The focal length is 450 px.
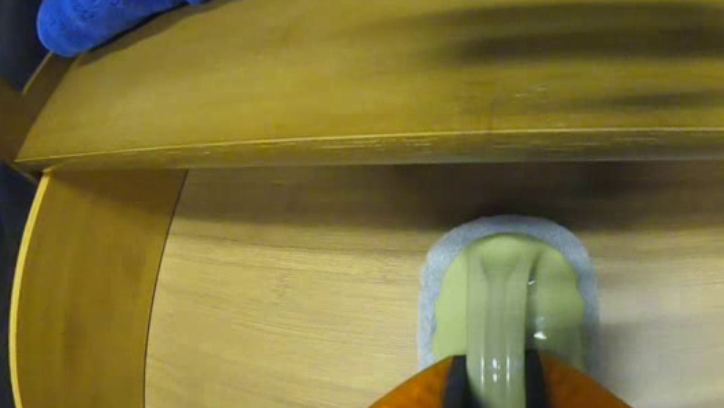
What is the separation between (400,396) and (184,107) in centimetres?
12.9

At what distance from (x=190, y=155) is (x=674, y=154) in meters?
0.14

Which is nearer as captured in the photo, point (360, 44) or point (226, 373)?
point (360, 44)

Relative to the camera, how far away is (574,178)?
0.20 meters

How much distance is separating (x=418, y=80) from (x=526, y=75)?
2.8 centimetres

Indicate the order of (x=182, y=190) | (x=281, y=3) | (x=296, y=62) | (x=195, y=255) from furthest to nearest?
(x=182, y=190) → (x=195, y=255) → (x=281, y=3) → (x=296, y=62)

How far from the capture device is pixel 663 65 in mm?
85

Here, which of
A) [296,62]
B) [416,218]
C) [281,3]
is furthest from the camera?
[416,218]

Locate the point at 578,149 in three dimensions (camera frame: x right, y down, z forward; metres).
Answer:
(0.047, -0.014, 0.090)

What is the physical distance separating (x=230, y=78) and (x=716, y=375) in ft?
0.79

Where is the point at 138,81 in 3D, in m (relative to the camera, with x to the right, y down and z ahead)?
(-0.105, -0.059, 0.178)

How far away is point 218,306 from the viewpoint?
0.25 m

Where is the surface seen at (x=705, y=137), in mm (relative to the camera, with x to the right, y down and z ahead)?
(72, -16, 74)

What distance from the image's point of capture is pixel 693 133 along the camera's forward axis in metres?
0.07

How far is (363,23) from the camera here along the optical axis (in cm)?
13.4

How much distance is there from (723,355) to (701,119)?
14.5 centimetres

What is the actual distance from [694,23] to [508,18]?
0.175 feet

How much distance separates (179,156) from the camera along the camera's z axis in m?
0.14

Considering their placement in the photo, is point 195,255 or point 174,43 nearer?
point 174,43

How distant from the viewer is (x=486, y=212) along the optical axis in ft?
0.68

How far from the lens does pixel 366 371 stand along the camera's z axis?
20.5cm

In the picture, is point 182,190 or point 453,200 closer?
point 453,200

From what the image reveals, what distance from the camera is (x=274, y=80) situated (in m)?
0.14
